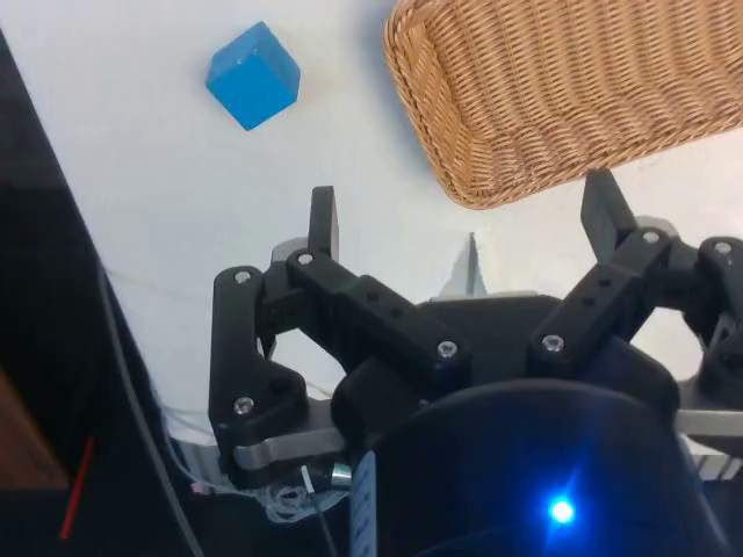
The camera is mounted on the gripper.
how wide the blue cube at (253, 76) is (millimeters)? About 67mm, judging by the image.
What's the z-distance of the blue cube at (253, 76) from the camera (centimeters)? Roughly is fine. Depth: 52cm.
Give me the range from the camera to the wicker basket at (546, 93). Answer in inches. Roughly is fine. Maybe 23in.
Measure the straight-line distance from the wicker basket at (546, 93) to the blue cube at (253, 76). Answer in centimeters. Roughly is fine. approx 23cm
